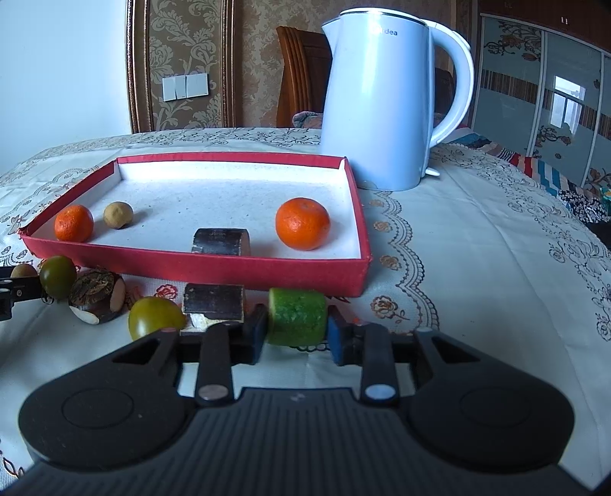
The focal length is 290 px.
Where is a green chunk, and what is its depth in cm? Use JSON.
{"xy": [297, 317], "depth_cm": 12.5}
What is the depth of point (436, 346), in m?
0.077
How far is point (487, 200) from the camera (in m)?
0.336
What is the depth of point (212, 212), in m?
0.270
